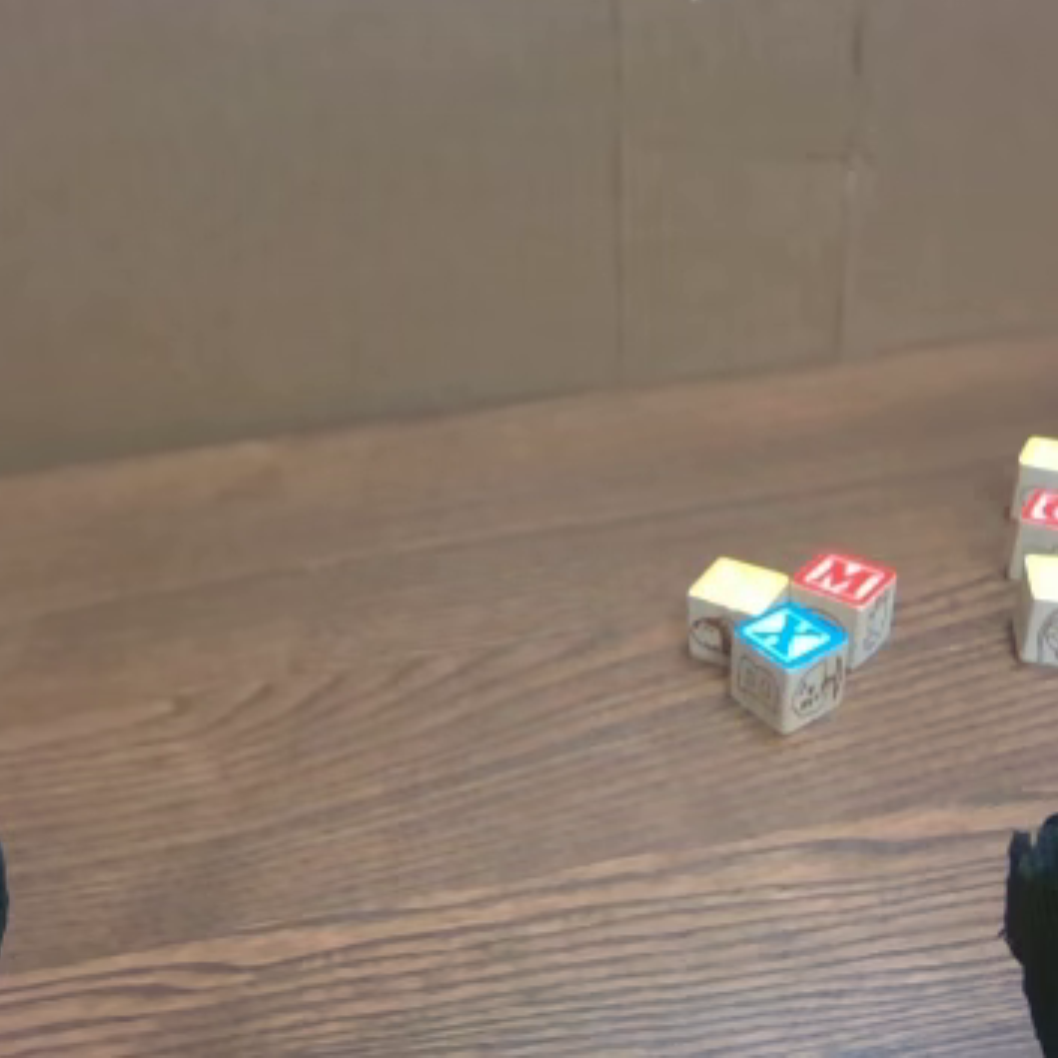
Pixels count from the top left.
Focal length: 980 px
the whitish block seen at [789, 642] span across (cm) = 3.7
